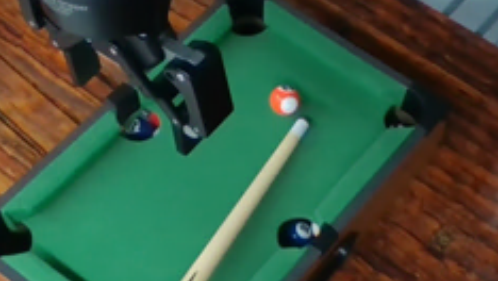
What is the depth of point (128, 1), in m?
0.51
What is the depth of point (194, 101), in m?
0.55
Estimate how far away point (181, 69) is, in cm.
53.5
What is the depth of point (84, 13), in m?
0.51
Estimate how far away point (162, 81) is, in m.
0.58
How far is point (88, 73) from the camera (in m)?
0.66
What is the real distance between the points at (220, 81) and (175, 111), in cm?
3.7
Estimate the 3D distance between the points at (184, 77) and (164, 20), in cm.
3.5
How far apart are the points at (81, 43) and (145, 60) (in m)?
0.09
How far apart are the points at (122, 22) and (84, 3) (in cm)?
2.4
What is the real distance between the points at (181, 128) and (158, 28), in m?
0.08
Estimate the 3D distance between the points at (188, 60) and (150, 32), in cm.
2.7
